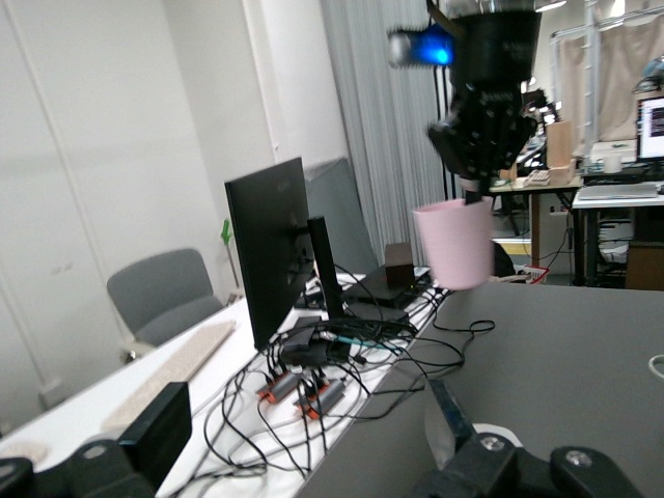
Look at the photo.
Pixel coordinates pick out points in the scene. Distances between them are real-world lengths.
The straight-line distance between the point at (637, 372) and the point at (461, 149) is 62.2 cm.
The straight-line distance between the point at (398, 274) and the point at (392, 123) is 149.4 cm.
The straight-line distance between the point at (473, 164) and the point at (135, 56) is 242.3 cm.
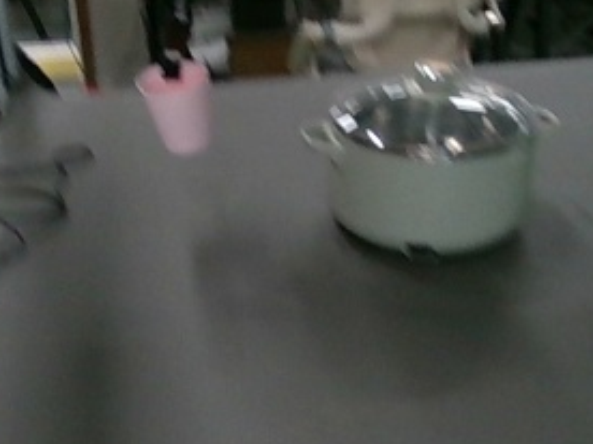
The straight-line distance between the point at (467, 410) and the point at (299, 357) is 17.4 cm.
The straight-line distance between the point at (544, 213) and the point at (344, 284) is 30.7 cm.
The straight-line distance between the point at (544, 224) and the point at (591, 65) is 62.6 cm.
